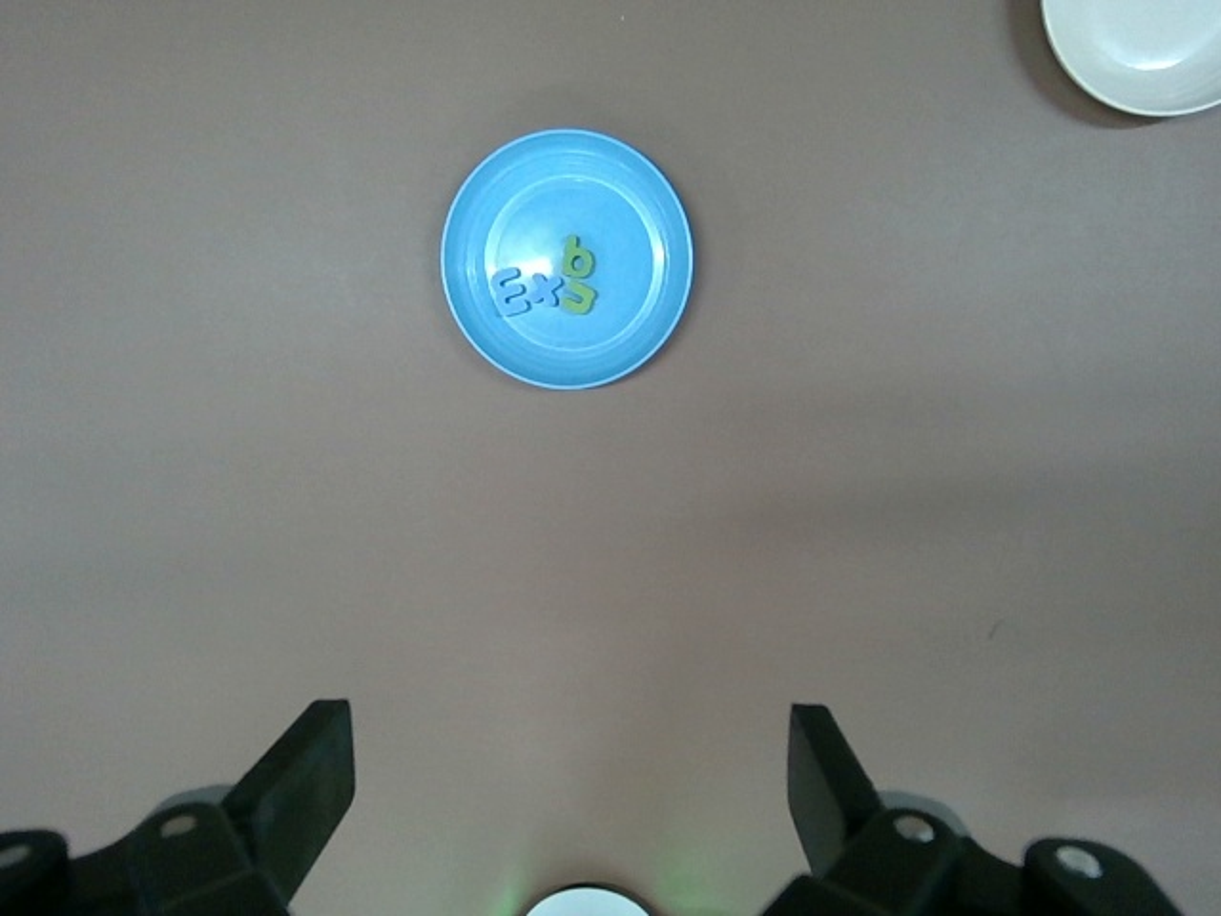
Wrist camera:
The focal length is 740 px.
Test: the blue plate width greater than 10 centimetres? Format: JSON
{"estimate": true}
